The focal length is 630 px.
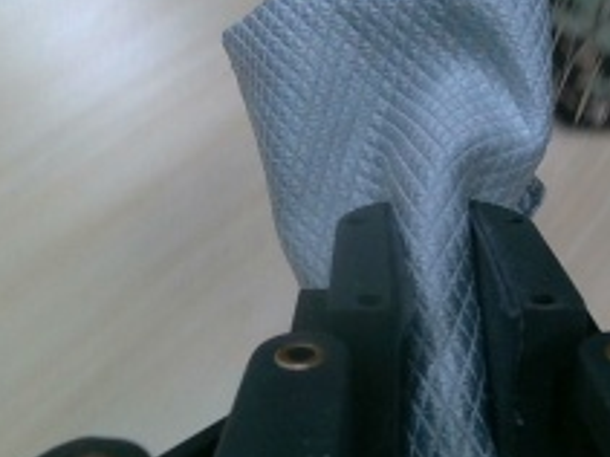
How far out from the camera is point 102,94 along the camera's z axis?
276 mm

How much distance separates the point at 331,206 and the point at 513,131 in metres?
0.037

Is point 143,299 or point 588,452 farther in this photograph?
point 143,299

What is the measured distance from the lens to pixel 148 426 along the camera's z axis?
196 mm

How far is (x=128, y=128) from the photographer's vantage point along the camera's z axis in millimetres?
263

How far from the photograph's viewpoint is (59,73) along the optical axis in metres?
0.284

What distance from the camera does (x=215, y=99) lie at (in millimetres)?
269

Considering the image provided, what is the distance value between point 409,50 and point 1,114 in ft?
0.700

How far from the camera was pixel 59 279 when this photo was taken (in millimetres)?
227

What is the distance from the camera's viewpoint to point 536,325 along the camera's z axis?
70 millimetres

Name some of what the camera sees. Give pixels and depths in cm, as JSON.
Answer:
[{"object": "cloth", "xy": [414, 128], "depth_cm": 10.8}]

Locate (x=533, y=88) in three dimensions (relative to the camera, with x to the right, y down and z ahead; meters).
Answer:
(0.044, -0.027, 0.116)

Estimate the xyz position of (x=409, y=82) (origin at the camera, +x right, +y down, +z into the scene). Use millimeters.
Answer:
(19, -27, 114)

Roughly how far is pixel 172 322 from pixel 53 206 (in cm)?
7.0

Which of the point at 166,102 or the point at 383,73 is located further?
the point at 166,102

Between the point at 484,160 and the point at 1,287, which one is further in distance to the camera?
the point at 1,287

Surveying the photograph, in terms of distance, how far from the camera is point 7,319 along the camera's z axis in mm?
219
